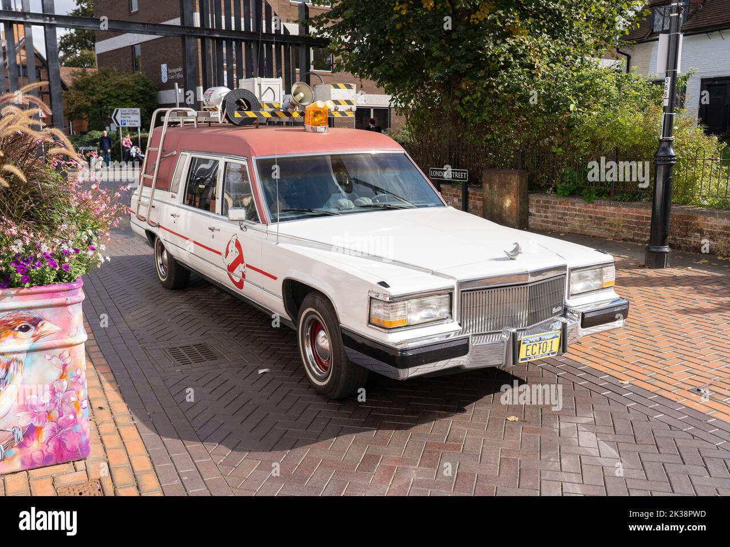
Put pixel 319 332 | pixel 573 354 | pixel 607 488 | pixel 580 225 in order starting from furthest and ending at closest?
pixel 580 225
pixel 573 354
pixel 319 332
pixel 607 488

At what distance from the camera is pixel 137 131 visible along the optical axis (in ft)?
123

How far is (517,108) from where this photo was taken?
13168mm

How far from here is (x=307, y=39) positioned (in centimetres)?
1681

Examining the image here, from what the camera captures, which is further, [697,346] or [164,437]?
[697,346]

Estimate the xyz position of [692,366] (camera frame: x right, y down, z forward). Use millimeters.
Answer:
(2870, 815, 5843)

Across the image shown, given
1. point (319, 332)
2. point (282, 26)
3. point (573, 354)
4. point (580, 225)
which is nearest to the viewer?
point (319, 332)

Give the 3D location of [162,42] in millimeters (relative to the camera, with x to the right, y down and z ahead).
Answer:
(-11126, -12713, 36488)

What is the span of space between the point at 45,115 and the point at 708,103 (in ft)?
85.4

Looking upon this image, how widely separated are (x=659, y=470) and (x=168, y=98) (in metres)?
36.3

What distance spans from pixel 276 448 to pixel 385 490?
0.88 meters

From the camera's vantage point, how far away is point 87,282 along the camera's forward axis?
927cm

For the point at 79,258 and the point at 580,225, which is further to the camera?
the point at 580,225

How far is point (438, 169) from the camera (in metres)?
10.2

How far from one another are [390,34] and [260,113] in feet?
21.8

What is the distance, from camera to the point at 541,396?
17.3 ft

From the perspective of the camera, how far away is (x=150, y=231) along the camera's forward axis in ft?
29.2

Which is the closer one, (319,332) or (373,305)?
(373,305)

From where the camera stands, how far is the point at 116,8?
4007cm

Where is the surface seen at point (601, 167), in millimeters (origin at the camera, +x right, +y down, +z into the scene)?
(4127, -1844, 11633)

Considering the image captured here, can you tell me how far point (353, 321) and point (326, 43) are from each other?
43.8 ft

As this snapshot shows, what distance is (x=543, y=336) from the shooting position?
15.7 ft

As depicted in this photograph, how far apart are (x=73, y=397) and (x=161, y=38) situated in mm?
35724
